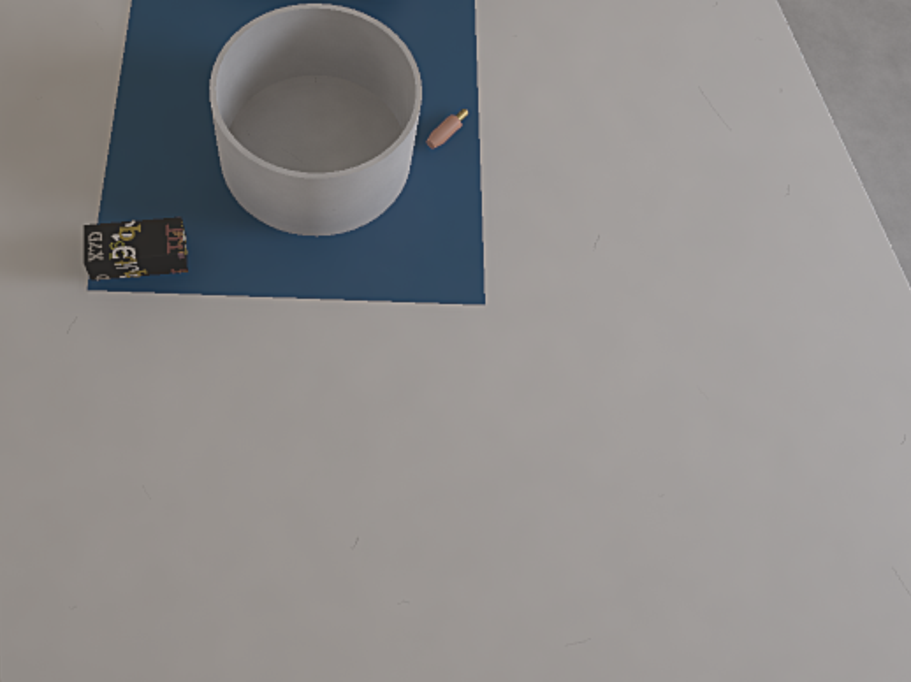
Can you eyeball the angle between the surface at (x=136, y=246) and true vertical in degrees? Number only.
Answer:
89
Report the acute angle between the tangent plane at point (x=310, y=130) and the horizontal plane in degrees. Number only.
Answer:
0
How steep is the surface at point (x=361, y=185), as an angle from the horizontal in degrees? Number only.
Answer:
90
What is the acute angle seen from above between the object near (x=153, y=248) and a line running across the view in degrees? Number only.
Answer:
9
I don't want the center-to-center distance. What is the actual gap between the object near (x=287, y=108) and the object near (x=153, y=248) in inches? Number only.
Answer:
1.6
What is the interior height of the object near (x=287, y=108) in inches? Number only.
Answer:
2.8
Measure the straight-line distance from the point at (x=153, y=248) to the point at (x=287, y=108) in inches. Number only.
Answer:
5.7
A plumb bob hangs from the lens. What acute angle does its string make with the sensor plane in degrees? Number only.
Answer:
67
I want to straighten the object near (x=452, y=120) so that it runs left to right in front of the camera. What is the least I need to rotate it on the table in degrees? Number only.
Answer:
50
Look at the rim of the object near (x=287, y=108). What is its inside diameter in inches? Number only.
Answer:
4.8
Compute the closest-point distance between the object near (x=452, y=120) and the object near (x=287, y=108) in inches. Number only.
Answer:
0.4
